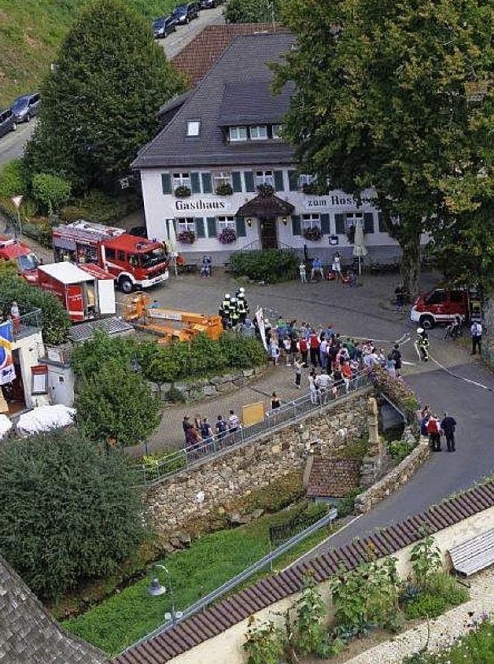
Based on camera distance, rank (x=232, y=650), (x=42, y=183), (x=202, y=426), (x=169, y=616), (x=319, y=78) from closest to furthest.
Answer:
(x=232, y=650), (x=169, y=616), (x=202, y=426), (x=319, y=78), (x=42, y=183)

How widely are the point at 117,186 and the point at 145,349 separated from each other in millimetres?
20965

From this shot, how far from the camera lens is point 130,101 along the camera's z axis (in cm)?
6469

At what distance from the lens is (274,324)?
171ft

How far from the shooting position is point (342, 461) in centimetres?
4365

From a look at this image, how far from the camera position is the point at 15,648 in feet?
70.3

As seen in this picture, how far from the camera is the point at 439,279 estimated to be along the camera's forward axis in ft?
185

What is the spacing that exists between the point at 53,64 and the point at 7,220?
312 inches

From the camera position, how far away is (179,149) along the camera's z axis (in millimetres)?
60598

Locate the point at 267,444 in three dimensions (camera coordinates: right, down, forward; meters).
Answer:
(0.62, 3.48, 44.56)

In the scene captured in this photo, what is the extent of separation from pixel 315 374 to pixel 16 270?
1441 centimetres

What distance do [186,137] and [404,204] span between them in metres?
15.6

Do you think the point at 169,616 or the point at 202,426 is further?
the point at 202,426

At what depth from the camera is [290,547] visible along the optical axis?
3693 centimetres

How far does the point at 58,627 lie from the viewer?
2250cm

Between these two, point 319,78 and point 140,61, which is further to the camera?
point 140,61

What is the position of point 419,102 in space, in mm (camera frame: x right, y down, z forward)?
(5649, -7502, 46910)

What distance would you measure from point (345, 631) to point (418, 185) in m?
22.5

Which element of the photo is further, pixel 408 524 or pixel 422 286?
pixel 422 286

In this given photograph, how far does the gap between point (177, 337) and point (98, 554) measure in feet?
40.8

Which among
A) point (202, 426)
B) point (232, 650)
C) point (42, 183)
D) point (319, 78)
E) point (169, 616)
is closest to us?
point (232, 650)

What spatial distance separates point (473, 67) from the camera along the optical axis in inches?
1795

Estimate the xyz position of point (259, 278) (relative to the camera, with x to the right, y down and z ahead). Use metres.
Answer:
(0.49, -2.14, 57.81)
